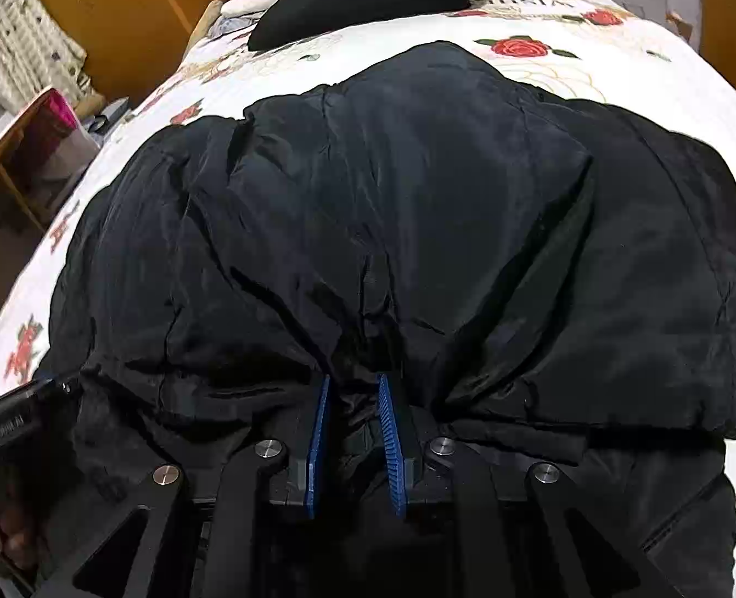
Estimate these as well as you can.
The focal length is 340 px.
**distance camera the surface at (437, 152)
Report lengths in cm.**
Maybe 11.4cm.

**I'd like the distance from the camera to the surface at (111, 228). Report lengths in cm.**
Looks like 16.7cm.

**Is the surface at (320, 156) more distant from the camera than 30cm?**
no

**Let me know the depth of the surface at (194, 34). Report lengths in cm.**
90.3cm or so.

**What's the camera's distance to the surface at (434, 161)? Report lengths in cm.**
About 11.4cm from the camera.

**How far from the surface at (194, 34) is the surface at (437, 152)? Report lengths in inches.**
I get 57.5in.

